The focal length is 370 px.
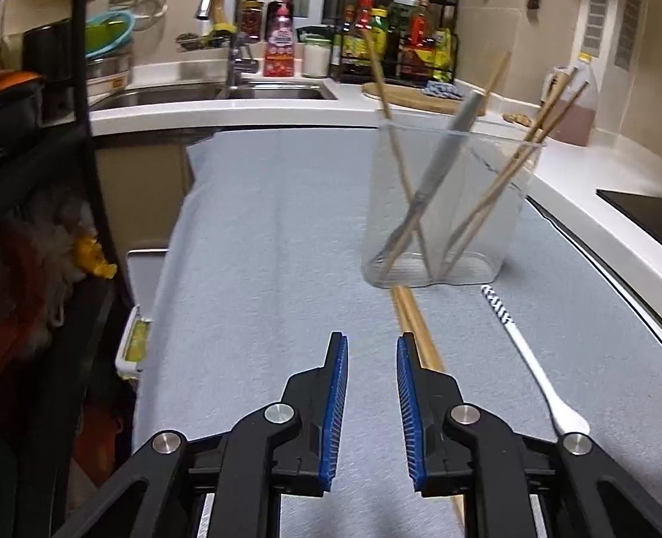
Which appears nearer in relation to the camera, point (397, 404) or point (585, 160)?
point (397, 404)

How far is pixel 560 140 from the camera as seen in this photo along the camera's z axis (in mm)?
761

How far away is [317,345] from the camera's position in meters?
0.279

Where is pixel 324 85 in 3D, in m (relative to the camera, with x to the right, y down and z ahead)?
(-0.032, -0.563, 1.038)

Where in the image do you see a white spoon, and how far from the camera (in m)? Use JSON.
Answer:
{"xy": [536, 371], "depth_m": 0.254}

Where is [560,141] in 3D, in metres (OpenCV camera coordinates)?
(0.573, -0.320, 0.759)

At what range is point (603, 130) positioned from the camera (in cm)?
78.8

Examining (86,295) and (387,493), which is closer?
(387,493)

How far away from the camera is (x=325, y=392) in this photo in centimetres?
8.8

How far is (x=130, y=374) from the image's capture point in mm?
739

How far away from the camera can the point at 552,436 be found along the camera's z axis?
0.685 feet

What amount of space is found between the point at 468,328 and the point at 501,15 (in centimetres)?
97.9

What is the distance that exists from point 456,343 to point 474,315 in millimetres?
43

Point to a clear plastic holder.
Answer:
(437,214)

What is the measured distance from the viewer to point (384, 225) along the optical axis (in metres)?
0.313

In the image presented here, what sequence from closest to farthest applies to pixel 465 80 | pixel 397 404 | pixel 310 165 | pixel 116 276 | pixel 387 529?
1. pixel 387 529
2. pixel 397 404
3. pixel 310 165
4. pixel 116 276
5. pixel 465 80

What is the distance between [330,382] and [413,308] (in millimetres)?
237

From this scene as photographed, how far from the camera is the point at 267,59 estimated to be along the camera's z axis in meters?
1.062

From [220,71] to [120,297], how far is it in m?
0.812
